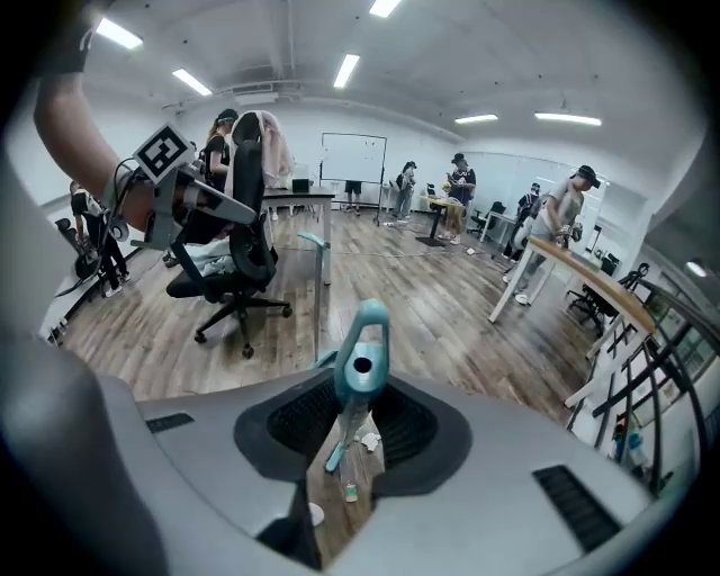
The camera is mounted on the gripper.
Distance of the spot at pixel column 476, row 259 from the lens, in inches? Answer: 94.4
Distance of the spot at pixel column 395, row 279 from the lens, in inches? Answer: 65.8
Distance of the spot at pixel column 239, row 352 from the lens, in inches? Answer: 33.9
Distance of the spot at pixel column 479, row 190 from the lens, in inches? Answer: 156.2
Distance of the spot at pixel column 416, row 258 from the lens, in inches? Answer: 85.2
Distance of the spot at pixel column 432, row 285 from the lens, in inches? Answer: 64.5
